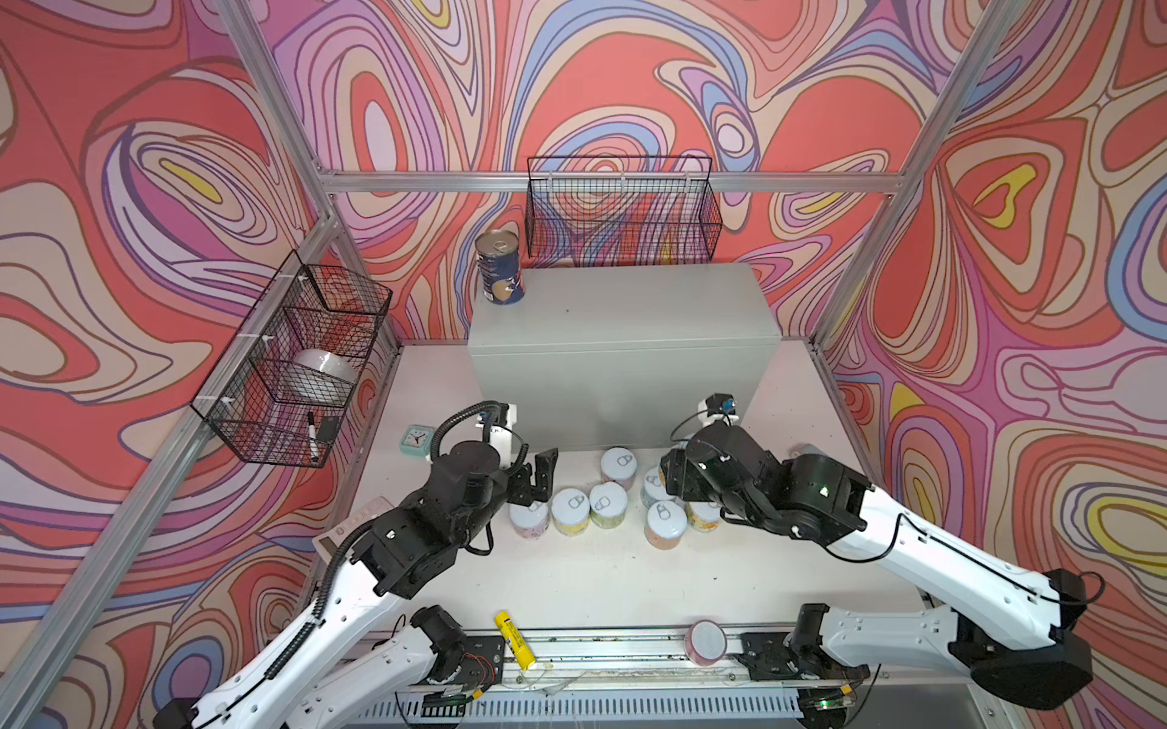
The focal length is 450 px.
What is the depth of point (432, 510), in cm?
50.0
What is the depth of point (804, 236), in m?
1.050
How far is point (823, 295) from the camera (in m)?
1.183
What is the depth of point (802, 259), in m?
1.100
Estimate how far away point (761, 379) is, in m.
0.862
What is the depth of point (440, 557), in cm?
47.6
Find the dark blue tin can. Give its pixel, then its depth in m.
(498, 250), 0.734 m
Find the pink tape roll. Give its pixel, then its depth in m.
(705, 641), 0.728 m
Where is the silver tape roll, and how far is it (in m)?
(322, 375), 0.713 m
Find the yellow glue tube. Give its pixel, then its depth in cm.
(525, 657), 73.9 cm
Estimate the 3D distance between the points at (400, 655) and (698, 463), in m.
0.472
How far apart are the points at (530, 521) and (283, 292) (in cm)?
60.2
